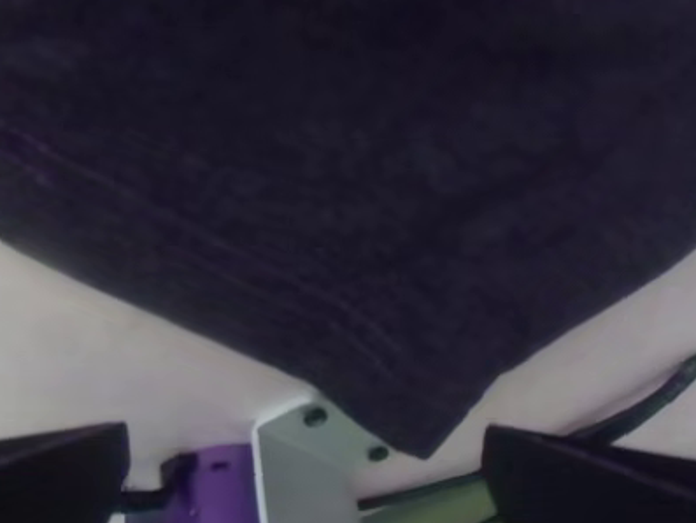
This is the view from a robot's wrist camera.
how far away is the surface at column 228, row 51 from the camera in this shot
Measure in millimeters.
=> Approx. 100 mm
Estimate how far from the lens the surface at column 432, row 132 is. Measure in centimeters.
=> Approx. 11.9 cm
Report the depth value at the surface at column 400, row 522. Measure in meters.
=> Approx. 0.264 m
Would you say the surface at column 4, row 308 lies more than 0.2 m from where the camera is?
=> No
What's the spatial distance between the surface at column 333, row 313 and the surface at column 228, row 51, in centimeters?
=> Approx. 7.5 cm
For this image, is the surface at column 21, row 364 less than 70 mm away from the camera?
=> No
